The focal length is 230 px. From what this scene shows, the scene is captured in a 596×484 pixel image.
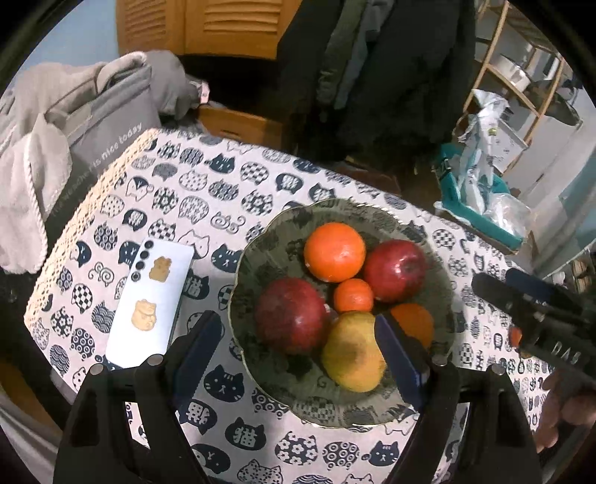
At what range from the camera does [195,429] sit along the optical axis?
0.497 feet

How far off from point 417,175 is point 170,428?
73.5 cm

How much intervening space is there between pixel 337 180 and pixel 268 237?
14.0 cm

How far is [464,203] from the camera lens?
48.6cm

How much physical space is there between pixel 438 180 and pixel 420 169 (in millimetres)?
118

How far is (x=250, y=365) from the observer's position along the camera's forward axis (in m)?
0.175

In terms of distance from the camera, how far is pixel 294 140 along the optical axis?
0.747m

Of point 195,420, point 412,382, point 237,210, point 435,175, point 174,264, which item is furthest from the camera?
point 435,175

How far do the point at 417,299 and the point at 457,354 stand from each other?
0.100m

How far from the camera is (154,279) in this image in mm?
219

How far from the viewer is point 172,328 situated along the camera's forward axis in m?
0.204

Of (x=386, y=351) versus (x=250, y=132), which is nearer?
(x=386, y=351)

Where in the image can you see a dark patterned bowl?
[443,297]

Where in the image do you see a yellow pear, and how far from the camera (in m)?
(353,357), 0.171 m

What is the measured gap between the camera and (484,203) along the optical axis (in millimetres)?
463

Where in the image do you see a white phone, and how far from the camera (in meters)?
(148, 305), 0.204 meters

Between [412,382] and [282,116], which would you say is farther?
[282,116]

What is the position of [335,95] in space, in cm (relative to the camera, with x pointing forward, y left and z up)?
(42.3, -8.8, 35.2)

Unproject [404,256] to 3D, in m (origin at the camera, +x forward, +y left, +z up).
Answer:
(0.216, -0.111, -0.005)

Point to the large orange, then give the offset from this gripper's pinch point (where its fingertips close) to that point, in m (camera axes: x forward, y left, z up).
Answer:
[414, 319], offset (0.065, -0.115, -0.032)

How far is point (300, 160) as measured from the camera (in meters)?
0.327
